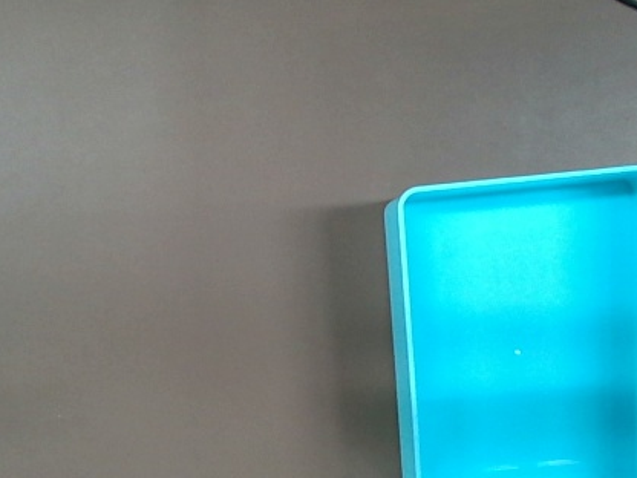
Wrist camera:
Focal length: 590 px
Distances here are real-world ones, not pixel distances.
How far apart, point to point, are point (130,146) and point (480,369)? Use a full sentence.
Measured in 3D, the distance from point (130,146) to point (480,369) is 37.3cm.

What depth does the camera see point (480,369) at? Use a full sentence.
The distance between the lens and point (480,369) is 55.0cm.

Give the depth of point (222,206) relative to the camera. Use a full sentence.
The image puts point (222,206) at a depth of 52.0cm.

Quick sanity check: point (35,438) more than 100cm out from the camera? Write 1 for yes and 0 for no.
0

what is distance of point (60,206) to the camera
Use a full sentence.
Looking through the camera, point (60,206) is about 50.7cm away.

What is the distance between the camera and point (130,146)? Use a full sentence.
From where the picture was taken, point (130,146) is about 51.0cm away.

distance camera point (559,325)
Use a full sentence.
Measured from the camera, point (559,325) is 55.5cm away.

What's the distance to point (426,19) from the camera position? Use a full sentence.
Point (426,19) is at a depth of 52.8cm.

